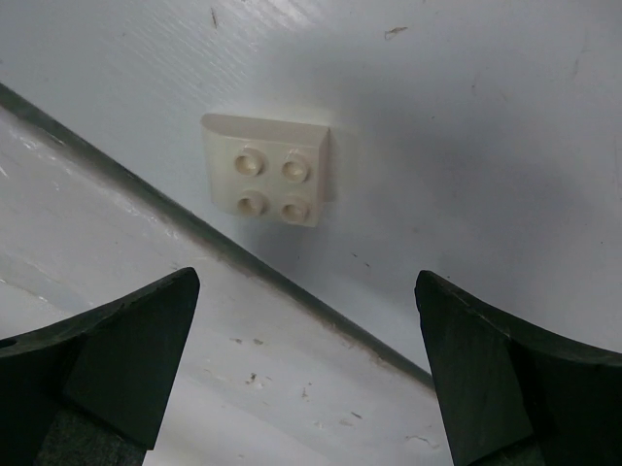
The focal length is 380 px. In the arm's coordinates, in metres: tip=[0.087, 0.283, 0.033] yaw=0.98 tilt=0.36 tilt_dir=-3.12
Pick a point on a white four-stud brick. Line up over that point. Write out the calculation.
White four-stud brick: at (270, 183)
Spot straight below the gripper: (318, 244)
Gap right in the image ≈ -0.015 m
Gap up in the image ≈ 0.035 m
Image right, in the arm's axes = (cos(yaw), sin(yaw)) = (cos(0.98), sin(0.98)) = (0.557, 0.830)
Image up, in the arm's axes = (-sin(yaw), cos(yaw)) = (-0.830, 0.557)
Move = gap right × image right + gap up × image up = -0.015 × (0.557, 0.830) + 0.035 × (-0.830, 0.557) = (-0.037, 0.007) m
Target = tip + move = (0.087, 0.283) + (-0.037, 0.007) = (0.050, 0.290) m
Length of the move = √((-0.037)² + 0.007²) = 0.038 m
Lined up to begin with (within 0.02 m)? 0.038 ≥ 0.02, so no
